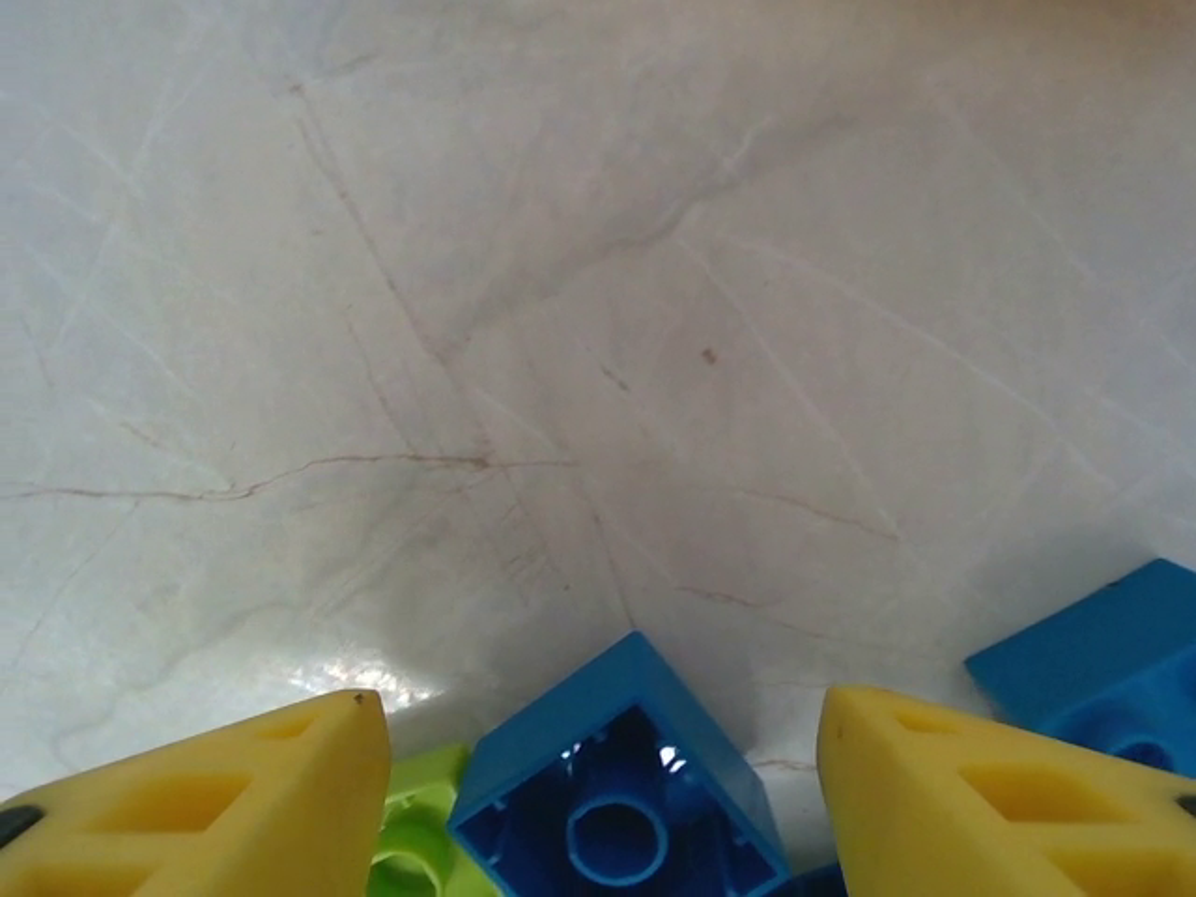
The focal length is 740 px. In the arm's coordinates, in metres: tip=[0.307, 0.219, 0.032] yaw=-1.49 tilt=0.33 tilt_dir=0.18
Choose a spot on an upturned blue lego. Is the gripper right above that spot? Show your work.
Upturned blue lego: at (617, 787)
Where the gripper would land: (601, 712)
Offset right in the picture ≈ 0.002 m
Offset up in the picture ≈ -0.007 m
Picture right, in the arm's axes = (cos(yaw), sin(yaw)) = (cos(-1.49), sin(-1.49)) = (0.081, -0.997)
Picture up, in the arm's axes = (-sin(yaw), cos(yaw)) = (0.997, 0.081)
Move = offset right * picture right + offset up * picture up = 0.002 * (0.081, -0.997) + (-0.007) * (0.997, 0.081) = (-0.007, -0.003) m
Goal = tip + move = (0.307, 0.219) + (-0.007, -0.003) = (0.300, 0.216) m
Distance to move = sqrt((-0.007)^2 + (-0.003)^2) = 0.008 m
Lined up (within 0.02 m)? 0.008 < 0.02, so yes
